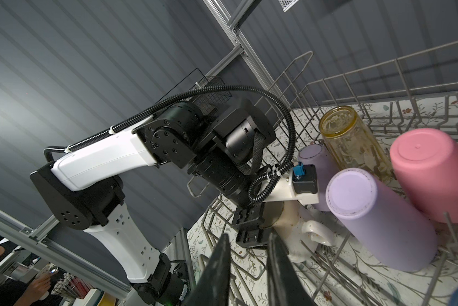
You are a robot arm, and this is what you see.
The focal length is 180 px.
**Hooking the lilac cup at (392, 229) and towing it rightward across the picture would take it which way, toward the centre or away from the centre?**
Away from the centre.

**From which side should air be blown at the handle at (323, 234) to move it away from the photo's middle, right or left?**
Left.

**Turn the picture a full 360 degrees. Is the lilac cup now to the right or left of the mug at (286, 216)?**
Right.

